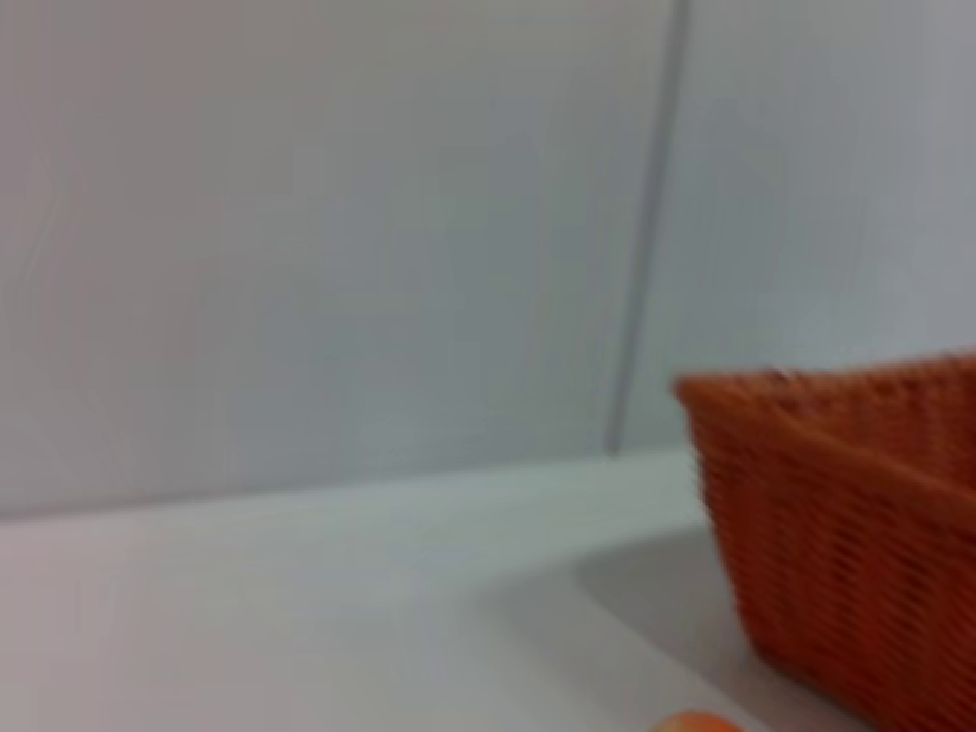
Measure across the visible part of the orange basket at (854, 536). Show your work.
Physical size ≈ 14.6 cm
Edges: (825, 372), (825, 693)
Apparent size = 693 - 372 = 321 px
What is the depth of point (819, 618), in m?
0.377
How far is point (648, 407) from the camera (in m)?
0.624
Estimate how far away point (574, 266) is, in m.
0.559
